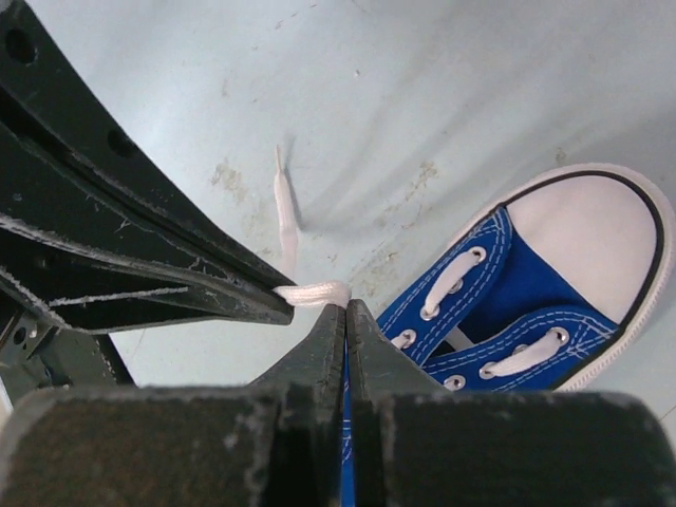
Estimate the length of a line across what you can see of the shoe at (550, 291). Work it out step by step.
Real size: about 8.7 cm
Edges: (475, 218), (617, 355)
Apparent size = sqrt((617 - 475)^2 + (355 - 218)^2) = 197 px
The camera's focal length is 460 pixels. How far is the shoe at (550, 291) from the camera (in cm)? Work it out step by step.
Depth = focal length * real size / apparent size = 460 * 8.7 / 197 = 20.3 cm
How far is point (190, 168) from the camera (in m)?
0.342
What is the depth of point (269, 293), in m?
0.161
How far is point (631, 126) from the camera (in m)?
0.223
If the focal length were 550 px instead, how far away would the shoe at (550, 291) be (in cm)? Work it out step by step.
Depth = focal length * real size / apparent size = 550 * 8.7 / 197 = 24.3 cm
